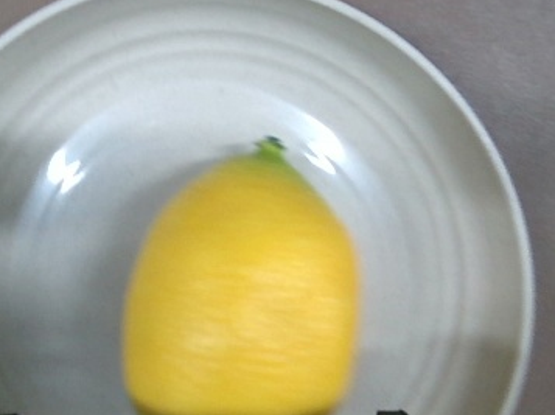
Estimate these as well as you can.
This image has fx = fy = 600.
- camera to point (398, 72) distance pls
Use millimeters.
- I'd estimate 171 mm.
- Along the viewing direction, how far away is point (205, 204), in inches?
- Its depth is about 5.5 in.
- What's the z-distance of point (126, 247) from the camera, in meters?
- Its depth is about 0.185 m.
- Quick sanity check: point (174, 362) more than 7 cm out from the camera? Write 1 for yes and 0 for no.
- 1
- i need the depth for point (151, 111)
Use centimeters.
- 17.8 cm from the camera.
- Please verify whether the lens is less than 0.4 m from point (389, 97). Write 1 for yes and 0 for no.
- 1
